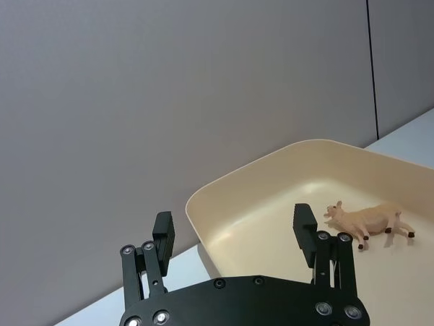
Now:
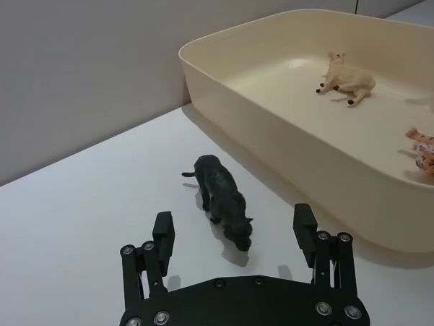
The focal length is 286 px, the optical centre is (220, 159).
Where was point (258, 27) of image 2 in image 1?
[264, 164]
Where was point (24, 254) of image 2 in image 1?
out of view
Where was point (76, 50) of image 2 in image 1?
[97, 217]
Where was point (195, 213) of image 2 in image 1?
out of view
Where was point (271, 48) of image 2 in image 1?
[282, 178]
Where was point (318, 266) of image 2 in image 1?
on the gripper
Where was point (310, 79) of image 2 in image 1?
[322, 210]
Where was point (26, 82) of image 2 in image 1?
[57, 249]
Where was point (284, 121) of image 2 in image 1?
hidden
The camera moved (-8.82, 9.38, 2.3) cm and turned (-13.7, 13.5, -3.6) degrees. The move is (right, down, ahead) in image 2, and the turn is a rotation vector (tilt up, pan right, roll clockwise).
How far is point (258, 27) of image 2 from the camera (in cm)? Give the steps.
Same point in image 1: (264, 164)
Lens distortion: small
With the camera's turn undone = (264, 164) rotated by (13.7, -13.5, 3.6) degrees = (198, 95)
Disparity in y = 95 - 27 = 68 px
Pixels from centre = 95 - 159 = -64 px
Depth = (focal length * move down - pixels from centre * move ahead) / disparity = (286 * 9.38 - (-64) * 2.3) / 68 = (2682.68 - (-147.2)) / 68 = 2829.88 / 68 = 41.6 cm
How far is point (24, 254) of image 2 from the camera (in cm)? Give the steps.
Same point in image 1: out of view, so can't triangulate
Estimated depth: about 23.5 cm
